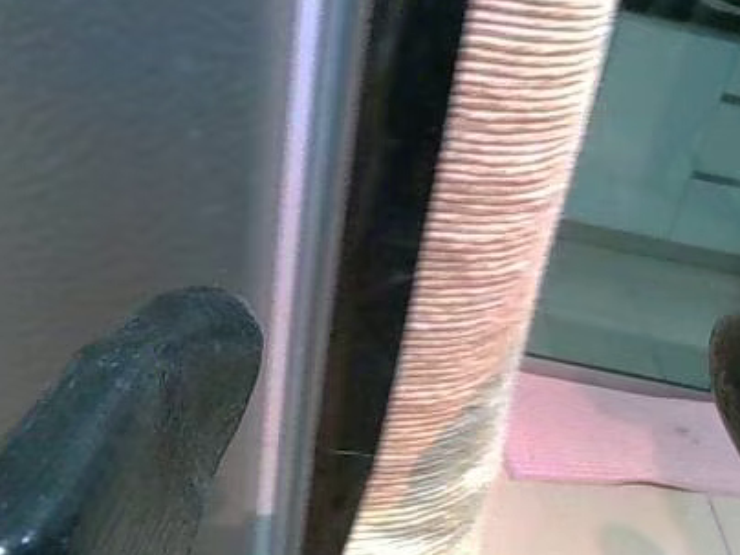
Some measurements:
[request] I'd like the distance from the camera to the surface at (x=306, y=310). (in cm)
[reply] 11.4 cm.
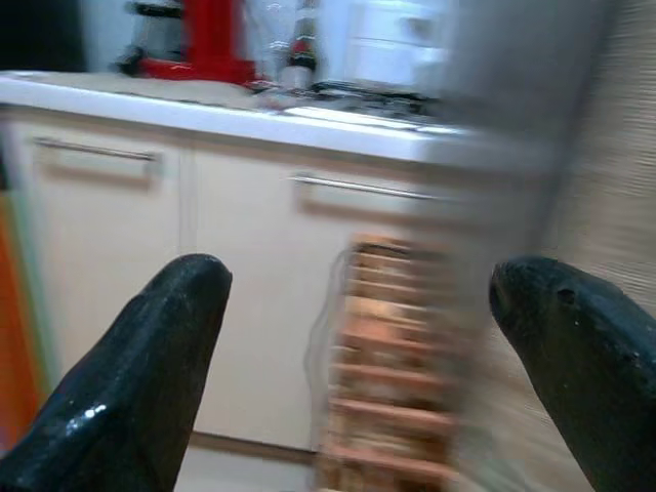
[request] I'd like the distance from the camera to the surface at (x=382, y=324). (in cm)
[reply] 44.2 cm.
